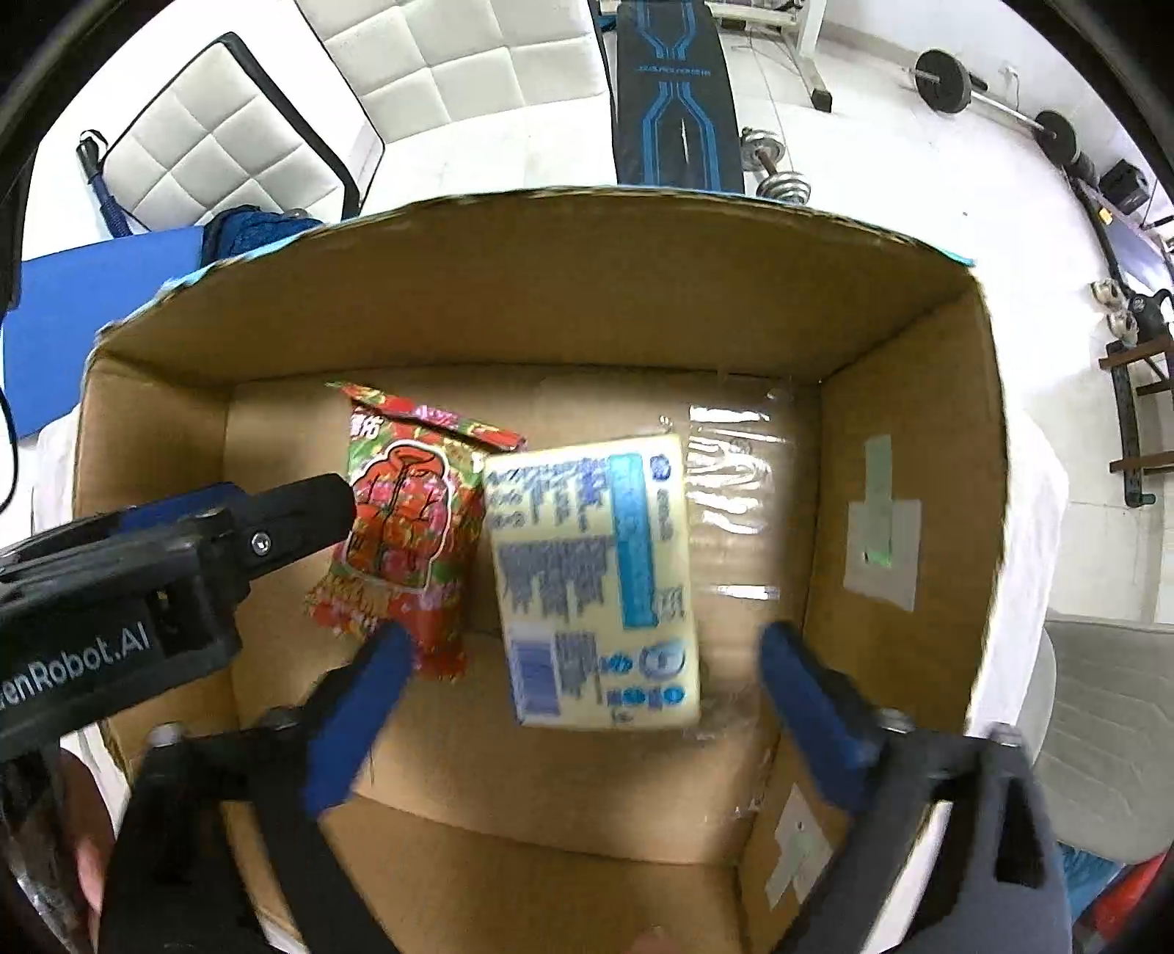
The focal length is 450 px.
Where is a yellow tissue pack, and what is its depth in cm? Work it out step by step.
Pixel: (595, 579)
Endpoints: (496, 595), (690, 579)
Span in pixels = √((690 − 496)² + (595 − 579)²) = 195 px
Physical span ≈ 5.7 cm
Depth = focal length × physical span ÷ span in pixels = 450 × 5.7 ÷ 195 = 13.2 cm
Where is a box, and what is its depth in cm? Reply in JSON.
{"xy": [902, 412], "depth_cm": 10.0}
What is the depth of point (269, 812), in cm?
4.2
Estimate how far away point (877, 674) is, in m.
0.099
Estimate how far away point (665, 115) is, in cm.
74.3
